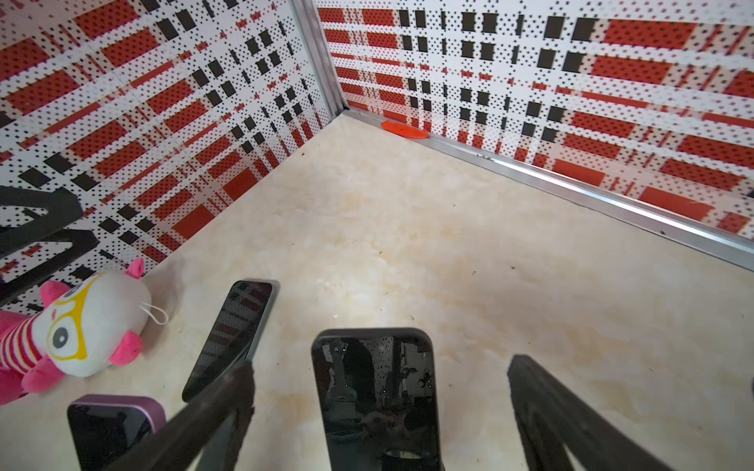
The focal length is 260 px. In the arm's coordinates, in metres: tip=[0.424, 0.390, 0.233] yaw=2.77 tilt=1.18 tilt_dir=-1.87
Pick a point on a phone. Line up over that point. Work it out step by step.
Phone: pixel (373, 365)
Spot straight below the gripper: (403, 414)
Offset right in the image ≈ -0.014 m
Offset up in the image ≈ 0.020 m
Image right, in the arm's axes = (cos(yaw), sin(yaw)) = (cos(2.77), sin(2.77)) = (-0.932, 0.363)
Image up, in the arm's axes = (-sin(yaw), cos(yaw)) = (-0.363, -0.932)
Move = offset right · image right + offset up · image up = -0.014 · (-0.932, 0.363) + 0.020 · (-0.363, -0.932) = (0.006, -0.024) m
Target = tip + move = (0.424, 0.390) + (0.006, -0.024) = (0.430, 0.366) m
Length of the move = √(0.006² + (-0.024)²) = 0.025 m
Lined up already (within 0.02 m)? 0.025 ≥ 0.02, so no
